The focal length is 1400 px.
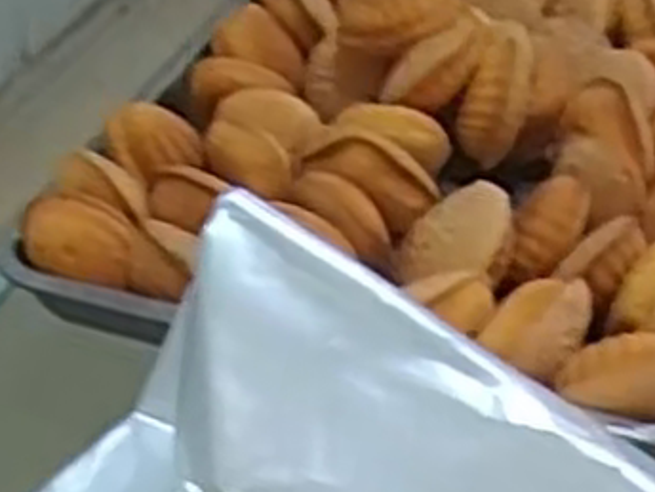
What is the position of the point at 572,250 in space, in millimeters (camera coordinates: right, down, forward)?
(136, 3, 773)

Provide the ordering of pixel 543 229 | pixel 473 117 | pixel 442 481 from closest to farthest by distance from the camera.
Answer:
1. pixel 442 481
2. pixel 543 229
3. pixel 473 117

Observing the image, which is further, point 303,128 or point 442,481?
point 303,128

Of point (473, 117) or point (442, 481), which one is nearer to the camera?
point (442, 481)

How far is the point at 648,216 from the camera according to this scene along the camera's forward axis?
31.86 inches

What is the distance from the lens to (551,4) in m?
1.018

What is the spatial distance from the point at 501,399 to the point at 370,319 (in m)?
0.071

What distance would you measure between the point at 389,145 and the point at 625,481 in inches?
11.60

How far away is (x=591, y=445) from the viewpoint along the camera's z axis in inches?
23.69

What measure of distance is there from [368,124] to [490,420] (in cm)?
28.7

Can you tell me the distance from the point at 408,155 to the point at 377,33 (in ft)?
0.370

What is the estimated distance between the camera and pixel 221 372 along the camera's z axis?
2.109ft

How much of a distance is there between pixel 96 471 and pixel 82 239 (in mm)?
134

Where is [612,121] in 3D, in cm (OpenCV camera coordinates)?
(17.4, -7.6, 84.9)

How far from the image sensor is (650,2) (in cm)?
100.2

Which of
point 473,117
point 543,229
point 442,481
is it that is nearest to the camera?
point 442,481

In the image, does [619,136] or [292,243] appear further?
[619,136]

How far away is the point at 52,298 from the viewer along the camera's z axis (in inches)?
29.60

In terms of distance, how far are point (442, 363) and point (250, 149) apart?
0.227 m

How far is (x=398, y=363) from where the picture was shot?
0.625 m

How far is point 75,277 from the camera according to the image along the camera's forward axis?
750 millimetres

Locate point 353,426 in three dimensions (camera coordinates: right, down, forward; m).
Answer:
(0.011, 0.080, 0.620)

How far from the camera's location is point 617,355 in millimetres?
667
